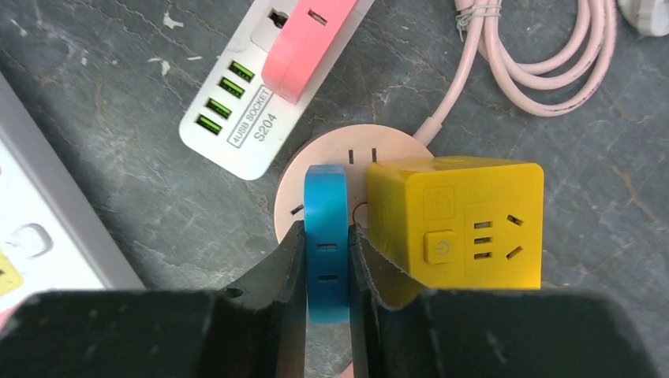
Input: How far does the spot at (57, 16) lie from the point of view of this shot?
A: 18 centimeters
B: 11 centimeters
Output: A
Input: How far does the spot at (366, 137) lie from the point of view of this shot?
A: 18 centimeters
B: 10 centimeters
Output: A
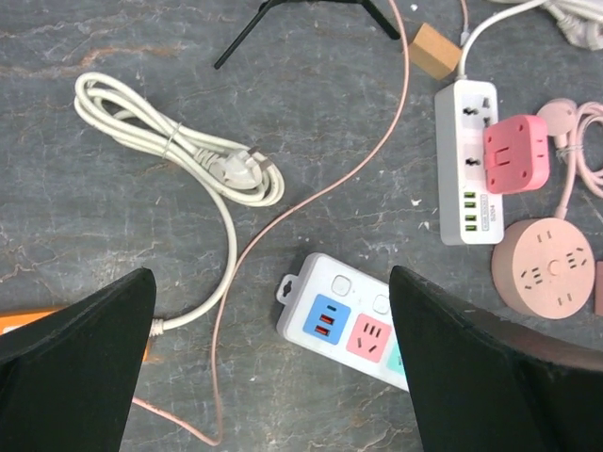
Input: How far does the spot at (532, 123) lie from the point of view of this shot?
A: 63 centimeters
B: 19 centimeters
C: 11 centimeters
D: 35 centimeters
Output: D
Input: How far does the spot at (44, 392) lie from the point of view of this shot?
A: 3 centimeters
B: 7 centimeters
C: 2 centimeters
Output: B
